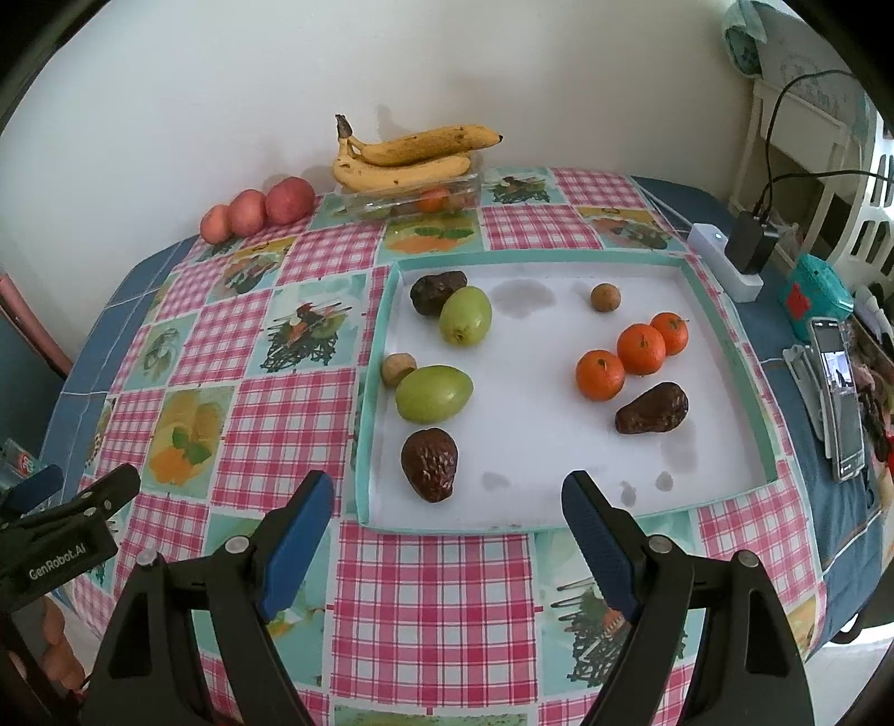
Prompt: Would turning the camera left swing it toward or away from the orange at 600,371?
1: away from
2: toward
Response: 1

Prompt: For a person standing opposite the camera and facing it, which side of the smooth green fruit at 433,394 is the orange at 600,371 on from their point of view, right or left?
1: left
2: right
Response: 1

